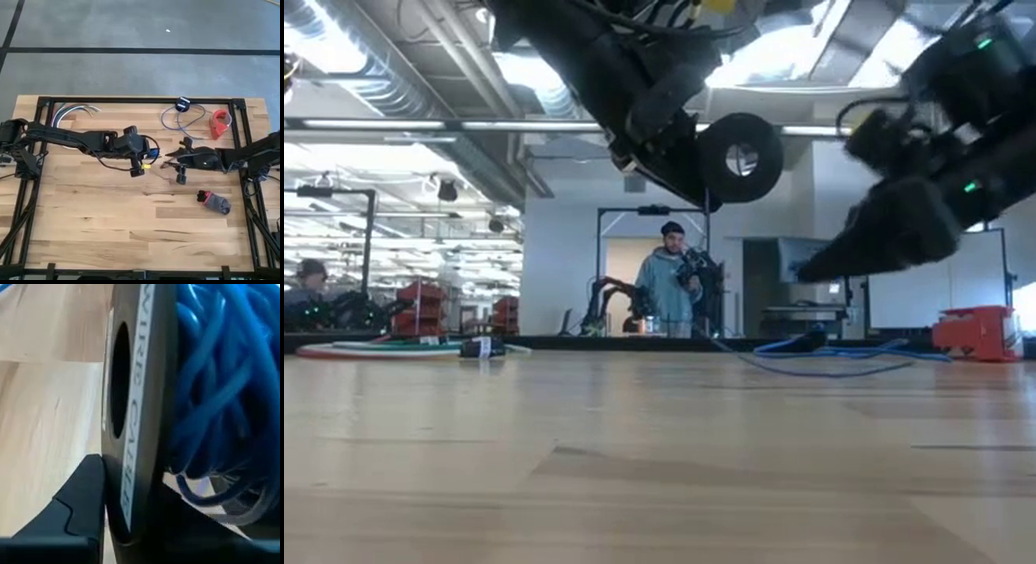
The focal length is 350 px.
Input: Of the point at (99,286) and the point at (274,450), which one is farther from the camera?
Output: The point at (99,286)
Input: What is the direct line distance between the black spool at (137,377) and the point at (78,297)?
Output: 26.1 centimetres
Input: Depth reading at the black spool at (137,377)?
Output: 7.3 centimetres
